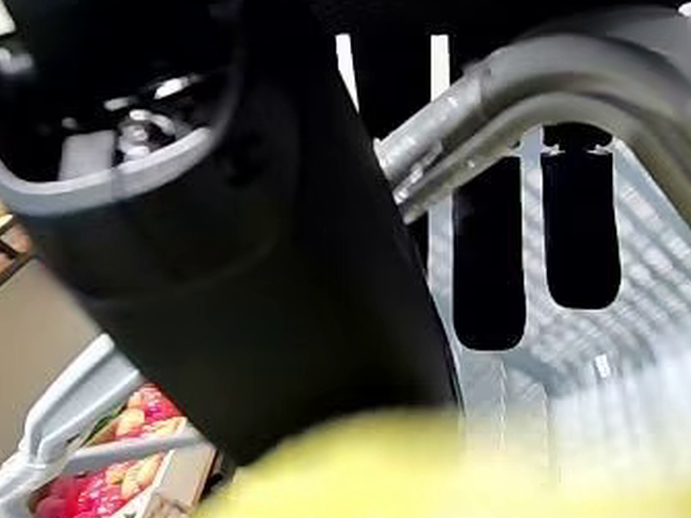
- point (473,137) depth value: 7.9 centimetres
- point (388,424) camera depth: 8.1 centimetres
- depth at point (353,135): 6.5 centimetres
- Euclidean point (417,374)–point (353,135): 3.3 centimetres
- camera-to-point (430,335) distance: 8.0 centimetres
